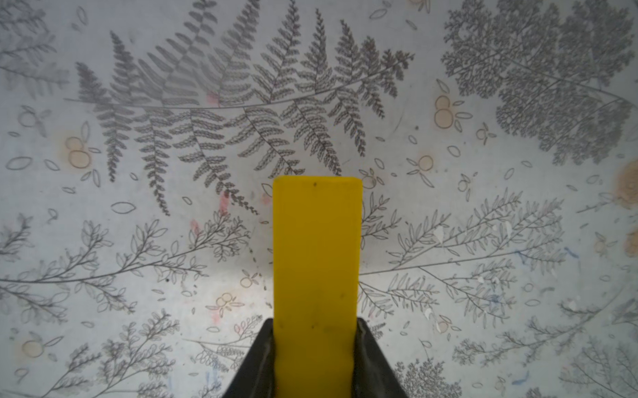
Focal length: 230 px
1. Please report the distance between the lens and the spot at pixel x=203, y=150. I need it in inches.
4.4 in from the camera.
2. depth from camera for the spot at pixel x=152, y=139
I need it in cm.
10.7 cm, roughly.
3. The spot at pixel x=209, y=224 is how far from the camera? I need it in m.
Roughly 0.116 m.
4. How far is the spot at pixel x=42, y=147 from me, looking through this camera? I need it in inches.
It's about 4.0 in away.
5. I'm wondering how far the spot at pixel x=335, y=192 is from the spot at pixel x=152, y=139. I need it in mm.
Straight line: 93 mm.
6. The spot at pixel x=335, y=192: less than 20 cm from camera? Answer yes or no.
Yes.
